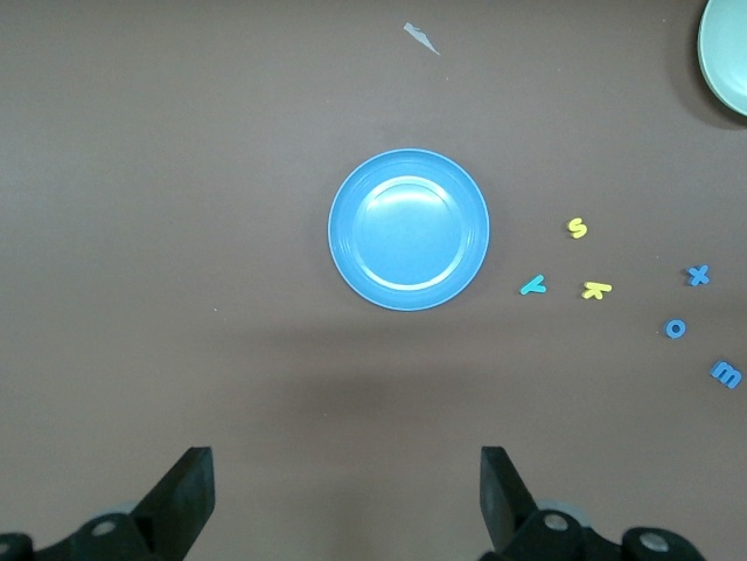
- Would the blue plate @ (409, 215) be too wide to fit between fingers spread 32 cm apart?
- No
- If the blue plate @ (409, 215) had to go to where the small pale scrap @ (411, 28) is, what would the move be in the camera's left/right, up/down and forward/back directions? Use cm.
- Right by 0.2 cm / up by 22.5 cm / back by 2.2 cm
